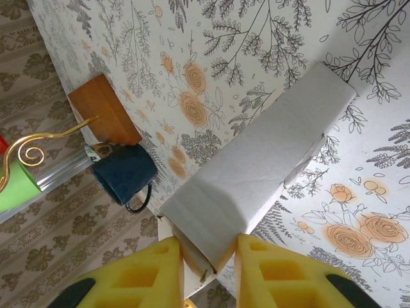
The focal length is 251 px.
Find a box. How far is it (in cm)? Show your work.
Location: (256, 174)
Edges: (235, 138), (289, 182)
Size in pixels = sqrt((289 - 235)**2 + (182 - 138)**2) = 70 px
True size ~ 2.9 cm
Depth = focal length * true size / size in pixels = 251 * 2.9 / 70 = 10.4 cm
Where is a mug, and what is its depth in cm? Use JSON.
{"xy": [125, 174], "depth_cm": 42.1}
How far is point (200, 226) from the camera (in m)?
0.088
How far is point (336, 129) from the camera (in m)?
0.167
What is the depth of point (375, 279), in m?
0.227
